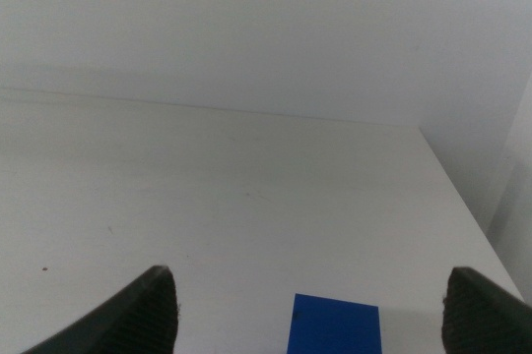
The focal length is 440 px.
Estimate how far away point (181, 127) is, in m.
0.571
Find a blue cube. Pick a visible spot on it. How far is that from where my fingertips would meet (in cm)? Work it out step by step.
Where the fingertips would meet: at (314, 294), depth ≈ 11.9 cm
Blue cube: at (336, 323), depth ≈ 25.2 cm
Forward = object depth − fingertip depth = 25.2 − 11.9 = 13.3 cm
Right of the fingertips ≈ 2.0 cm
Down from the fingertips ≈ 5.1 cm
Total distance = √(forward² + right² + down²) = √(13.3² + 2.0² + 5.1²) = 14.4 cm
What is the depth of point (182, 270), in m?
0.343
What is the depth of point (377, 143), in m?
0.603
